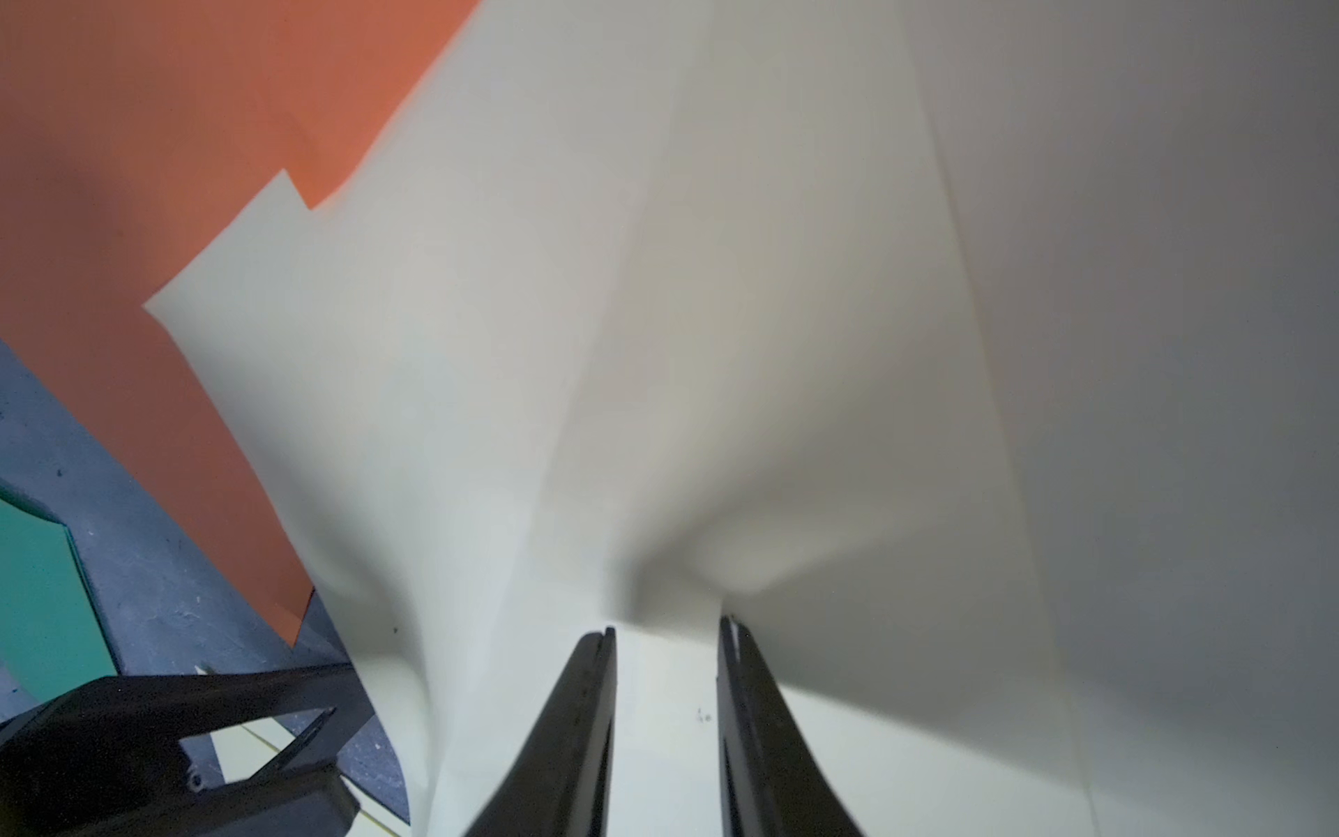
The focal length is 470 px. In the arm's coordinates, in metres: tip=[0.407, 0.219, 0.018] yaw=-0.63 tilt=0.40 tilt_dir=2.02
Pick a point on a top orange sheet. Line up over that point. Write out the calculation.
Top orange sheet: at (164, 102)
Where the gripper would land: (676, 642)
Gap right in the picture ≈ -0.131 m
Gap up in the picture ≈ 0.108 m
Picture right, in the arm's axes = (cos(yaw), sin(yaw)) = (cos(-0.63), sin(-0.63)) = (0.808, -0.589)
Picture up, in the arm's axes = (-sin(yaw), cos(yaw)) = (0.589, 0.808)
Move = gap right × picture right + gap up × picture up = -0.131 × (0.808, -0.589) + 0.108 × (0.589, 0.808) = (-0.042, 0.164) m
Goal = tip + move = (0.407, 0.219) + (-0.042, 0.164) = (0.365, 0.383) m
Distance to move = √((-0.042)² + 0.164²) = 0.169 m
Lined up before moving (within 0.02 m)? 0.169 ≥ 0.02, so no
